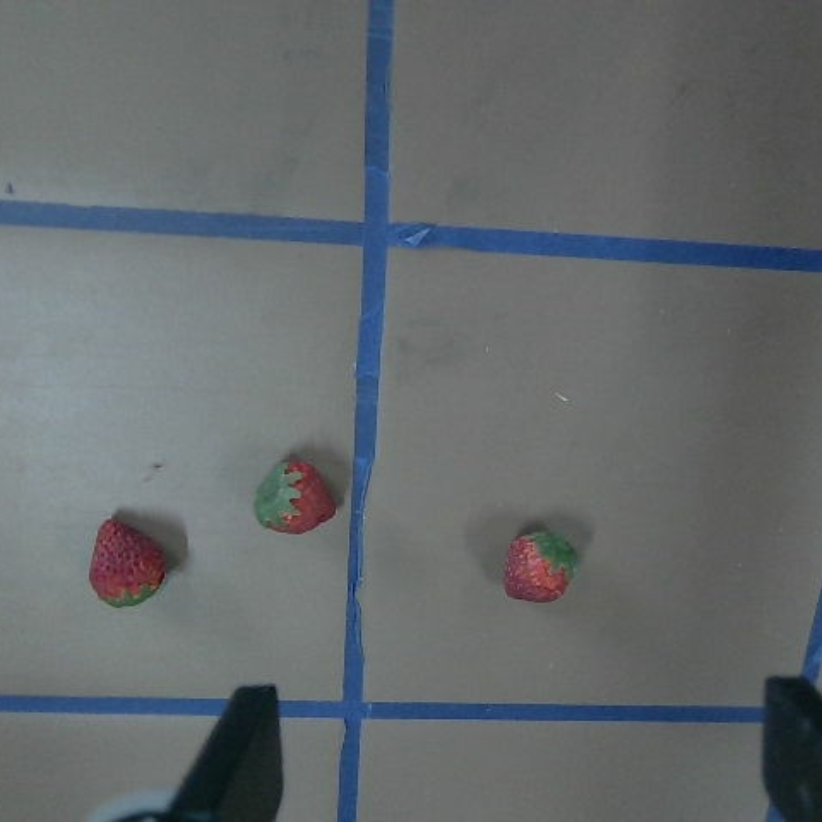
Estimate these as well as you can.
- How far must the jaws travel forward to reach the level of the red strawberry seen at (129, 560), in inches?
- 7.2 in.
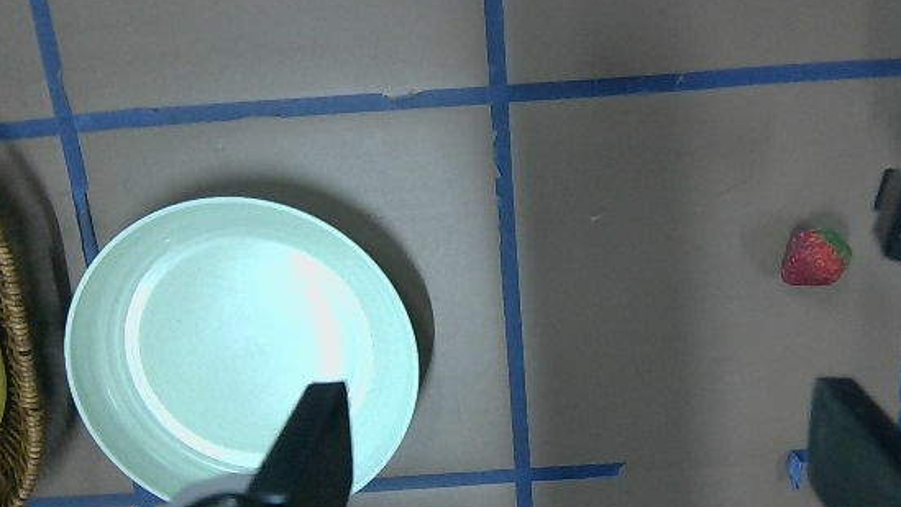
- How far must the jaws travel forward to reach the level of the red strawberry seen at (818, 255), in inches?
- 10.1 in.
